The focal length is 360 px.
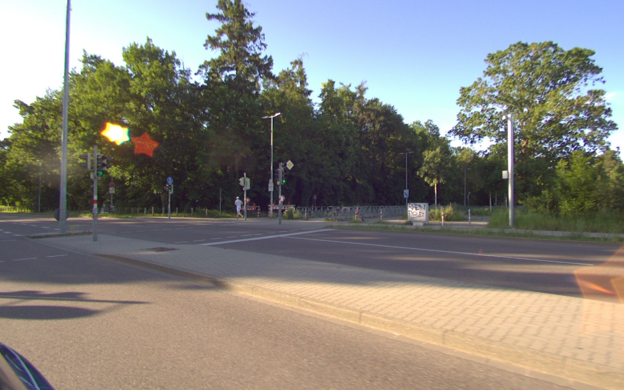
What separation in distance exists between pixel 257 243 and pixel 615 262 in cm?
991

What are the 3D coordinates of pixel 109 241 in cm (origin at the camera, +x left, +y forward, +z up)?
(782, 1385, -172)

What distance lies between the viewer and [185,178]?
1493 inches

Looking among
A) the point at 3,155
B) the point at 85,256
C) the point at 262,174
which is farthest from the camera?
the point at 3,155

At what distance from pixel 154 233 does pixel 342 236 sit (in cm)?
933

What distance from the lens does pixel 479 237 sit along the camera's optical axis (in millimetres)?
12819

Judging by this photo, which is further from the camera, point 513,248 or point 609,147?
point 609,147

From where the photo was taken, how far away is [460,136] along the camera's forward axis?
5797 centimetres

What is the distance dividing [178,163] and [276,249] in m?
32.1

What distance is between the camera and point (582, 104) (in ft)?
147

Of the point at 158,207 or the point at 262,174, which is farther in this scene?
the point at 158,207

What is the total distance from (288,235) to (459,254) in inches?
293

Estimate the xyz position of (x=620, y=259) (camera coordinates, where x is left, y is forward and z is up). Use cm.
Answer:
(-723, 839, -148)

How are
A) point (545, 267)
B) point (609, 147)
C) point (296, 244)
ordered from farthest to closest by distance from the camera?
point (609, 147) > point (296, 244) > point (545, 267)

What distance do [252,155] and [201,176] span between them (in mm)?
6179

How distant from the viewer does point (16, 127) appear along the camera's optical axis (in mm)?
73657

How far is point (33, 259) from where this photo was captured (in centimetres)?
969

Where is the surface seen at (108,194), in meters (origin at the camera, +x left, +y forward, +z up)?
(27.05, 47.73, 0.06)

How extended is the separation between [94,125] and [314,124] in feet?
90.1

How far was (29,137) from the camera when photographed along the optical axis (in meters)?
63.9

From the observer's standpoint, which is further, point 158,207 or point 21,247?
point 158,207

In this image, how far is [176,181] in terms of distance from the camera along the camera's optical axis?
127 ft

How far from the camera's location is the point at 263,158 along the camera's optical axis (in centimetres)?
3767
